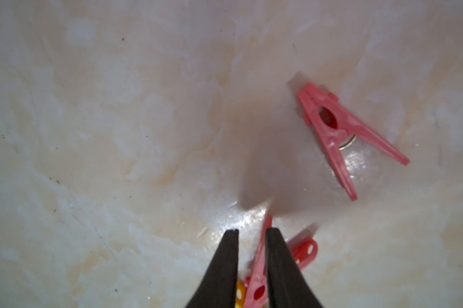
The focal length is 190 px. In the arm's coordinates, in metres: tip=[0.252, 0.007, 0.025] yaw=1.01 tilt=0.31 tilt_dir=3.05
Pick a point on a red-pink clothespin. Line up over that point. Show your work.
Red-pink clothespin: pixel (259, 266)
Where the gripper would land: (261, 223)
Gap right in the image ≈ 0.000 m
Gap up in the image ≈ -0.018 m
Image right, in the arm's axes = (cos(yaw), sin(yaw)) = (cos(1.01), sin(1.01)) = (0.532, 0.847)
Image up, in the arm's axes = (-sin(yaw), cos(yaw)) = (-0.847, 0.532)
Move = gap right * image right + gap up * image up = 0.000 * (0.532, 0.847) + (-0.018) * (-0.847, 0.532) = (0.015, -0.010) m
Goal = tip + move = (0.252, 0.007) + (0.015, -0.010) = (0.267, -0.003) m
Distance to move = sqrt(0.015^2 + (-0.010)^2) = 0.018 m
Already lined up (within 0.02 m)? 0.018 < 0.02, so yes
